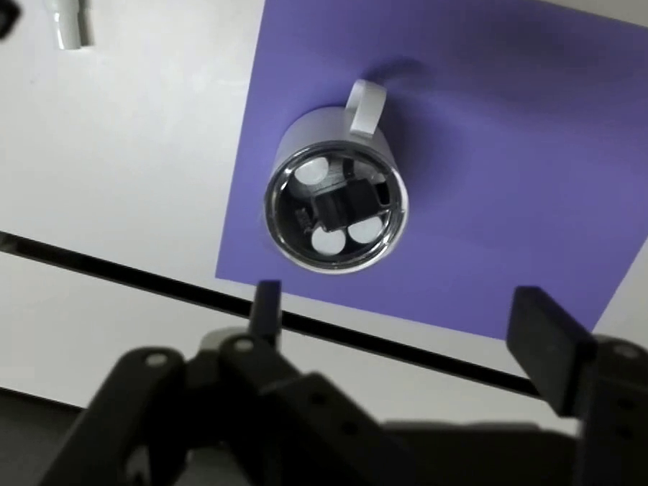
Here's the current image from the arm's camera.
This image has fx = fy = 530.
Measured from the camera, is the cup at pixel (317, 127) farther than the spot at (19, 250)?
No.

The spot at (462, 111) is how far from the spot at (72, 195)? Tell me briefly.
~308 millimetres

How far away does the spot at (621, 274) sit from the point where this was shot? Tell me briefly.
It's 443 millimetres away.

